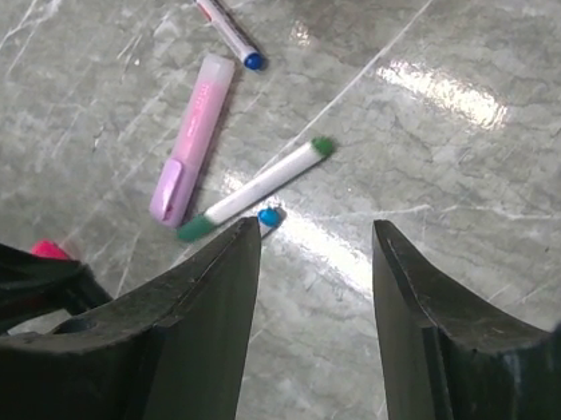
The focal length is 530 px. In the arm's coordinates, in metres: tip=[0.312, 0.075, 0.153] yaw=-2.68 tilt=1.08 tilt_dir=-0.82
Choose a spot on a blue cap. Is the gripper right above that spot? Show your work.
Blue cap: pixel (255, 62)
Where the gripper would land: (450, 233)
Gap right in the image ~ -0.119 m
Gap up in the image ~ 0.107 m
Image right, in the arm's axes = (cos(yaw), sin(yaw)) = (cos(-2.68), sin(-2.68)) = (-0.895, -0.445)
Image up, in the arm's axes = (-sin(yaw), cos(yaw)) = (0.445, -0.895)
Move = gap right * image right + gap up * image up = -0.119 * (-0.895, -0.445) + 0.107 * (0.445, -0.895) = (0.154, -0.043) m
Target = tip + move = (0.312, 0.075) + (0.154, -0.043) = (0.466, 0.032) m
Distance to move = sqrt(0.154**2 + (-0.043)**2) = 0.160 m
Lined up (within 0.02 m)? 0.160 >= 0.02, so no
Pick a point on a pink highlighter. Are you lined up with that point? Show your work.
Pink highlighter: pixel (174, 189)
Where the gripper would land: (450, 233)
Gap right in the image ~ -0.174 m
Gap up in the image ~ 0.027 m
Image right, in the arm's axes = (cos(yaw), sin(yaw)) = (cos(-2.68), sin(-2.68)) = (-0.895, -0.445)
Image up, in the arm's axes = (-sin(yaw), cos(yaw)) = (0.445, -0.895)
Move = gap right * image right + gap up * image up = -0.174 * (-0.895, -0.445) + 0.027 * (0.445, -0.895) = (0.168, 0.053) m
Target = tip + move = (0.312, 0.075) + (0.168, 0.053) = (0.480, 0.128) m
Distance to move = sqrt(0.168**2 + 0.053**2) = 0.176 m
Lined up (within 0.02 m)? 0.176 >= 0.02, so no
